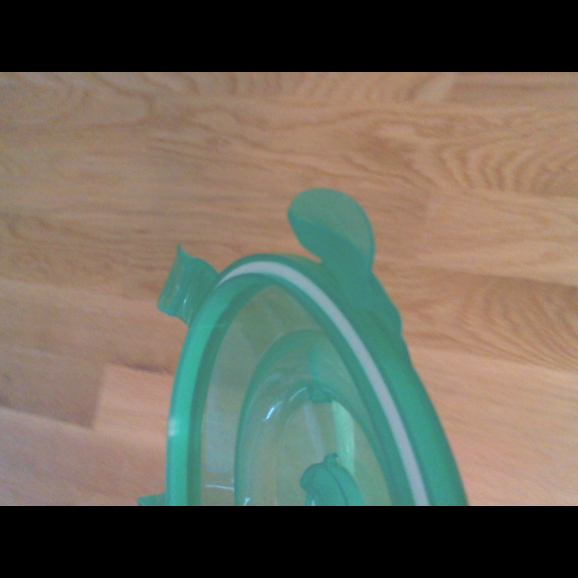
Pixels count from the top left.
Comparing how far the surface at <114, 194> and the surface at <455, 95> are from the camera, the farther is the surface at <114, 194>.
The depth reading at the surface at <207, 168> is 37.8 cm.
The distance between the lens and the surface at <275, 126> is 36.5 cm.
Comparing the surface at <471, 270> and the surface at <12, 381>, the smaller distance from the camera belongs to the surface at <471, 270>.
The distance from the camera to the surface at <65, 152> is 40.9 cm.
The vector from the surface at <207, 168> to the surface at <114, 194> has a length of 7.4 cm.
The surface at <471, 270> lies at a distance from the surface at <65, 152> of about 30.0 cm.
